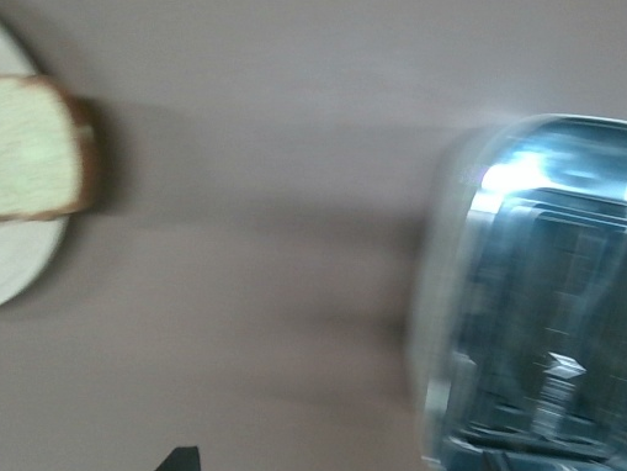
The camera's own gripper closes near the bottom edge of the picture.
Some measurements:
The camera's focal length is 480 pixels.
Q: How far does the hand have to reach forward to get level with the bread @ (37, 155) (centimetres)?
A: around 23.5 centimetres
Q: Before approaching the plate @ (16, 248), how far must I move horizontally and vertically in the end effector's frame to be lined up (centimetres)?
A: 31.6 centimetres to the left / 6.4 centimetres up
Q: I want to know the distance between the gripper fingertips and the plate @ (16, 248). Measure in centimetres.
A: around 42.7 centimetres
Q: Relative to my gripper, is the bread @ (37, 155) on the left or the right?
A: left
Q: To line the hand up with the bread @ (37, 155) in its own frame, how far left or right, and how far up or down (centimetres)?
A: 25.9 centimetres to the left / 14.0 centimetres up
